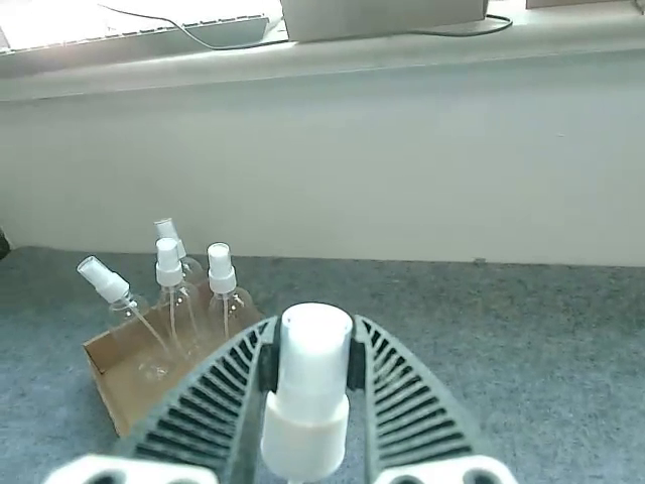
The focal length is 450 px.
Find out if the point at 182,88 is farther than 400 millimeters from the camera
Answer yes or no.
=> Yes
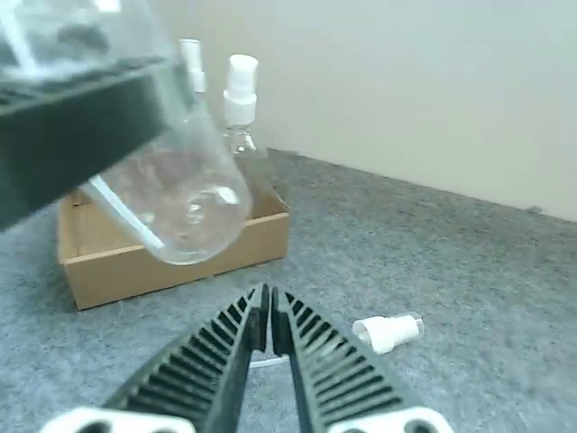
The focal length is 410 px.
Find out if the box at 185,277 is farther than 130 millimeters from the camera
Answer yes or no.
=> Yes
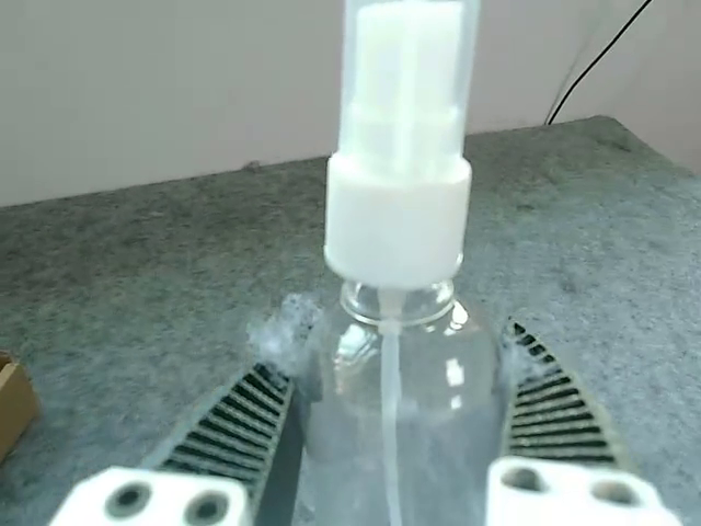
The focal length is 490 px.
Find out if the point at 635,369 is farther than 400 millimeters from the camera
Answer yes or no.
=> No
